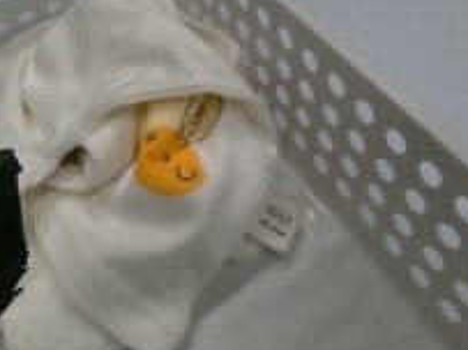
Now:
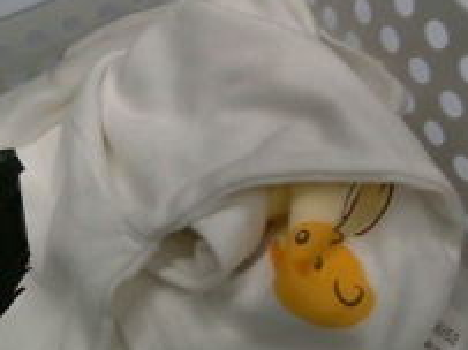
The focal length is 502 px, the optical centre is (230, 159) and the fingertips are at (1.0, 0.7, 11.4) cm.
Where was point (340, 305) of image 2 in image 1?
[179, 180]
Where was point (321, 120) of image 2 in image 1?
[167, 63]
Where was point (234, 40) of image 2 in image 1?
[111, 20]
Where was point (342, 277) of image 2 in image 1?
[183, 164]
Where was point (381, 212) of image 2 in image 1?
[214, 122]
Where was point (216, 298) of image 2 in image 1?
[101, 196]
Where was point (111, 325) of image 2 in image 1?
[27, 228]
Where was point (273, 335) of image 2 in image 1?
[137, 210]
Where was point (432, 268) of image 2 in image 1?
[254, 159]
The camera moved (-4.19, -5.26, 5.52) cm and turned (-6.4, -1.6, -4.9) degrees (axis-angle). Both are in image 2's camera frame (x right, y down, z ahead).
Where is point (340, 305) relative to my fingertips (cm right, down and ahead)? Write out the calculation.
In image 1: (179, 180)
Lens distortion: small
Without the rotation = (179, 180) rotated by (6.4, 1.6, 4.9) degrees = (194, 120)
Parallax in y = 120 − 305 = -185 px
Pixels from centre = 120 − 159 = -39 px
Depth = (focal length × move down − pixels from centre × move ahead) / parallax = (502 × (-5.26) − (-39) × 5.52) / (-185) = (-2640.52 − (-215.28)) / (-185) = -2425.24 / (-185) = 13.1 cm
Right of the camera = (x − centre x) × depth / focal length = (340 − 230) × 13.1 / 502 = 2.9 cm
Down from the camera = (y − centre y) × depth / focal length = (305 − 159) × 13.1 / 502 = 3.8 cm
Offset = (right, down, depth) − fingertips = (2.9, 3.8, 13.1) − (1.0, 0.7, 11.4) = (1.9, 3.1, 1.7) cm
Between the fingers? no
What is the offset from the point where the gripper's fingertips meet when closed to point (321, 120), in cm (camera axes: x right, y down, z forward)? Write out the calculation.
In image 1: (167, 63)
Lens distortion: small
Without the rotation = (167, 63) rotated by (6.4, 1.6, 4.9) degrees = (191, -1)
Parallax in x = 191 − 321 = -130 px
Pixels from centre = 191 − 230 = -39 px
Depth = (focal length × move right − pixels from centre × move ahead) / parallax = (502 × (-4.19) − (-39) × 5.52) / (-130) = (-2103.38 − (-215.28)) / (-130) = -1888.1 / (-130) = 14.5 cm
Right of the camera = (x − centre x) × depth / focal length = (321 − 230) × 14.5 / 502 = 2.6 cm
Down from the camera = (y − centre y) × depth / focal length = (120 − 159) × 14.5 / 502 = -1.1 cm
Offset = (right, down, depth) − fingertips = (2.6, -1.1, 14.5) − (1.0, 0.7, 11.4) = (1.6, -1.8, 3.1) cm
Between the fingers? no
